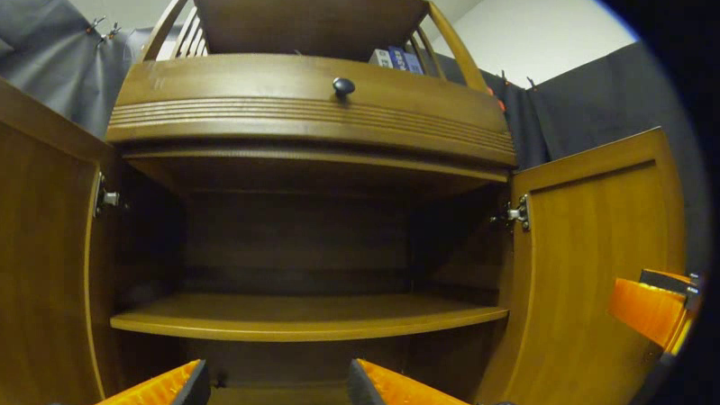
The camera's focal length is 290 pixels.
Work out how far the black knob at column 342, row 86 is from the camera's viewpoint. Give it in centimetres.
30.3 cm.
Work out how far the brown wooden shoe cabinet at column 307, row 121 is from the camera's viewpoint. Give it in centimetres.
29.3 cm.
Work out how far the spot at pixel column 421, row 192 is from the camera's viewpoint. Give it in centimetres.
51.5 cm.
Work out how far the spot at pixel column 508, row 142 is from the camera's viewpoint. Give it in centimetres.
38.8 cm.
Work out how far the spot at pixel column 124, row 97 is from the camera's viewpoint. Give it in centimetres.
23.5 cm.
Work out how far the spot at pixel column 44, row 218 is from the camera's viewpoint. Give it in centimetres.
12.2 cm.
